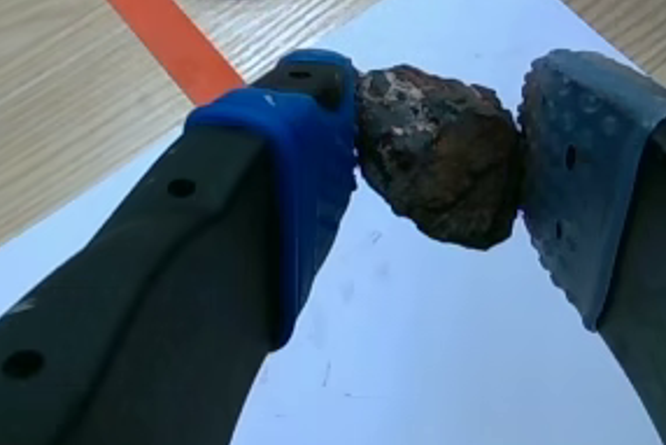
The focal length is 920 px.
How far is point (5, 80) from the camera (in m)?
0.336
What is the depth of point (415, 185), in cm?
14.1
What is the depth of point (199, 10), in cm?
35.4
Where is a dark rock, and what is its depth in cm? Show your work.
Location: (438, 140)
Endpoints: (359, 157), (522, 157)
Span in pixels = 522 - 359 = 163 px
Real span ~ 2.6 cm
Distance = focal length * real span / span in pixels = 920 * 2.6 / 163 = 14.7 cm
